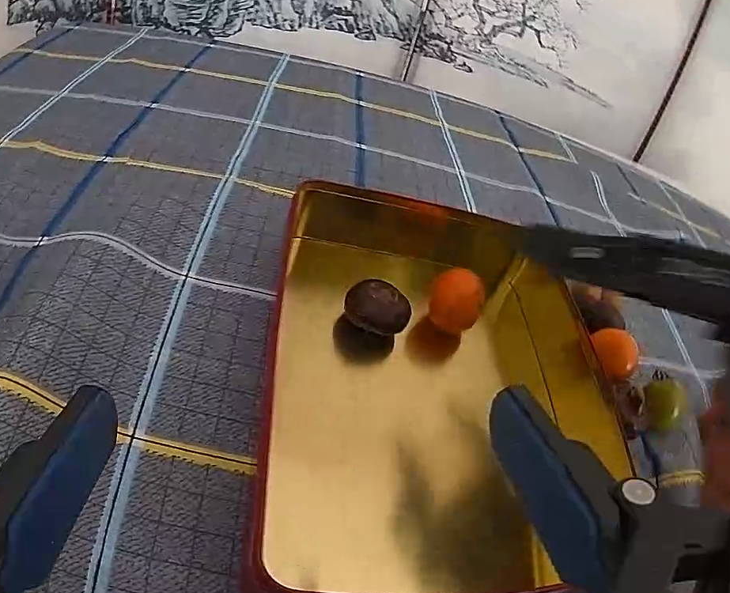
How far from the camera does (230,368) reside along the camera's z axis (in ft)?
0.801

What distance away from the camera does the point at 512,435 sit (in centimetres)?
10.4

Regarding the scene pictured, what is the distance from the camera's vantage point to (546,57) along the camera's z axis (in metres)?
0.720

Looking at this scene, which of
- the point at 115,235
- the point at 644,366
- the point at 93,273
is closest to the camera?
the point at 93,273

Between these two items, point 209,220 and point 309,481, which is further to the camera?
point 209,220

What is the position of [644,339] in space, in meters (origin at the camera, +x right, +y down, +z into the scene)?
(0.241, 0.041, 0.368)

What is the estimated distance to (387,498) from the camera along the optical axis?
21.9 cm

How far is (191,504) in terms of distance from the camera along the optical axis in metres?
0.188

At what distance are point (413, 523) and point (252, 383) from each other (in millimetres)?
107

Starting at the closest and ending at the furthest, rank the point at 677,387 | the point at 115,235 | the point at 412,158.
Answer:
the point at 115,235 < the point at 677,387 < the point at 412,158

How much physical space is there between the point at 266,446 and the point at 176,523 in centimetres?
6.3

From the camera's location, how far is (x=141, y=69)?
0.468 metres

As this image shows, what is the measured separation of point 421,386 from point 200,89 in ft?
1.269

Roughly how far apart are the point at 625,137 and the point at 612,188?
1.069 ft

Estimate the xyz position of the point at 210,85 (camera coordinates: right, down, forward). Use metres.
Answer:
(-0.164, -0.228, 0.474)

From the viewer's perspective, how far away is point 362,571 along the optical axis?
190 mm

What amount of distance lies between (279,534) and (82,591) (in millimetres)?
88

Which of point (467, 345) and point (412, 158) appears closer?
point (467, 345)

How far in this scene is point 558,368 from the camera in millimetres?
280

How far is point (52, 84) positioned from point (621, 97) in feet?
2.943

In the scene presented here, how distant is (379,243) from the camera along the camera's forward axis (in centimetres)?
33.9

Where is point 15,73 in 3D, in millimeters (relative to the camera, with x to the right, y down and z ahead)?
(-385, -245, 397)

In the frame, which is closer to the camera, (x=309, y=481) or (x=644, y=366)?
(x=309, y=481)
